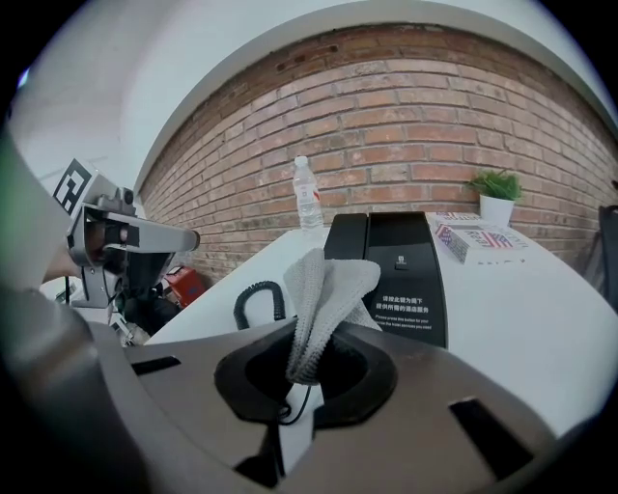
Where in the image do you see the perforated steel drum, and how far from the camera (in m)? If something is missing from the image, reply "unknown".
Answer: unknown
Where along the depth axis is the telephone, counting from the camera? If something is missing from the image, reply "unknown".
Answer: 0.111 m
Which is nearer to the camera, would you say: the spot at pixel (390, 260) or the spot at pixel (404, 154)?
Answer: The spot at pixel (390, 260)
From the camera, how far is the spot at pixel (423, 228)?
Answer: 0.138 m
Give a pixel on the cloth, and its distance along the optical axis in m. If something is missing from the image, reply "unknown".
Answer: (324, 290), 0.104 m
